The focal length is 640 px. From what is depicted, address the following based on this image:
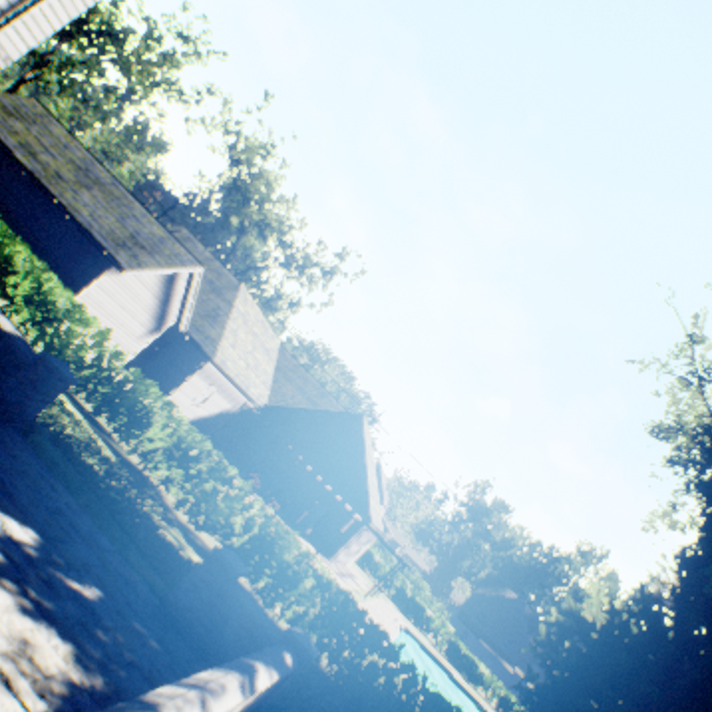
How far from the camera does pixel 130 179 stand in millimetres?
72576

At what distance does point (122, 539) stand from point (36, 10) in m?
8.31

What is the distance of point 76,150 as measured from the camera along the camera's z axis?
2848 centimetres

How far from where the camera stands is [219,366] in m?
33.7

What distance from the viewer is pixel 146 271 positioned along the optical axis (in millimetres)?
24190

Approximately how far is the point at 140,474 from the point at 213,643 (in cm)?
1058

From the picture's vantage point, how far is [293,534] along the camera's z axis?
16776mm

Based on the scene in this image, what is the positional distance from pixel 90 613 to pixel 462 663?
52771mm

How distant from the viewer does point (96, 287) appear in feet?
78.5

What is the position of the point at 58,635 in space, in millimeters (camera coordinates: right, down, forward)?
(-2491, 2400, 5545)

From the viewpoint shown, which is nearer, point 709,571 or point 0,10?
point 0,10

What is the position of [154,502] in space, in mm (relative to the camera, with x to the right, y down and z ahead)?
(-4840, 3654, 15956)

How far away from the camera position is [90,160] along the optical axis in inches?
1120

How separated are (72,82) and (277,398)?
21065 millimetres

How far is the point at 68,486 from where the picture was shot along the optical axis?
29.7ft

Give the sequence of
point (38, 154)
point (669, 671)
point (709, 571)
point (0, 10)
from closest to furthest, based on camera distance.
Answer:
point (0, 10) → point (709, 571) → point (669, 671) → point (38, 154)

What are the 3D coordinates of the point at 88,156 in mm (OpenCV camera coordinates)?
(-10914, -8141, 28610)

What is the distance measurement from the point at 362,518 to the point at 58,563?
33.7 m

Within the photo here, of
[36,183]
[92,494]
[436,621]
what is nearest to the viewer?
[92,494]

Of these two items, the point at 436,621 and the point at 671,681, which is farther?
the point at 436,621

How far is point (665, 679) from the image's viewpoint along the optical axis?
20.6 m

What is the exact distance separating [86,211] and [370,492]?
77.3 feet

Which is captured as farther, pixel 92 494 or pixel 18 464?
pixel 92 494
